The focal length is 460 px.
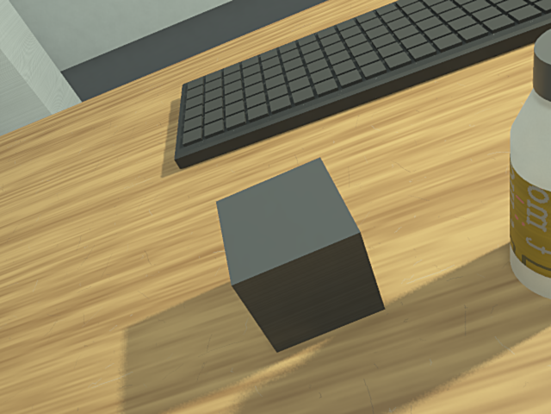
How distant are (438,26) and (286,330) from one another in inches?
11.05

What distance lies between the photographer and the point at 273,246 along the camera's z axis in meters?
0.196

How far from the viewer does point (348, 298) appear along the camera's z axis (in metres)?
0.211

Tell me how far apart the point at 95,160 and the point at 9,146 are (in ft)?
0.578

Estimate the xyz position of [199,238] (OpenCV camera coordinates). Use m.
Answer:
(-0.051, 0.021, 0.306)

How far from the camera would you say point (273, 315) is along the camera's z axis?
207 mm

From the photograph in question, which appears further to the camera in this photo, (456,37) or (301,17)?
(301,17)

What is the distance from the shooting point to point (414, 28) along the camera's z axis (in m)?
0.372

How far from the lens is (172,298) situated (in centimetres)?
27.5

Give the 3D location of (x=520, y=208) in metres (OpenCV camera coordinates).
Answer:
(0.095, 0.001, 0.179)

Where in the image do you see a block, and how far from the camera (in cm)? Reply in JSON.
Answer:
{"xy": [297, 256], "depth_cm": 18.7}

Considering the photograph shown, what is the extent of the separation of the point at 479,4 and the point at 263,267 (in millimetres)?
305

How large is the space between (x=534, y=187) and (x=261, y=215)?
0.111 meters

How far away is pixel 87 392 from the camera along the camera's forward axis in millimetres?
248

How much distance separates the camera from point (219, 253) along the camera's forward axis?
29.0 centimetres

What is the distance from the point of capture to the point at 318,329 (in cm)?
22.1

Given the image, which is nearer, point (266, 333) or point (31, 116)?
point (266, 333)

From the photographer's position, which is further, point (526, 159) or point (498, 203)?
point (498, 203)
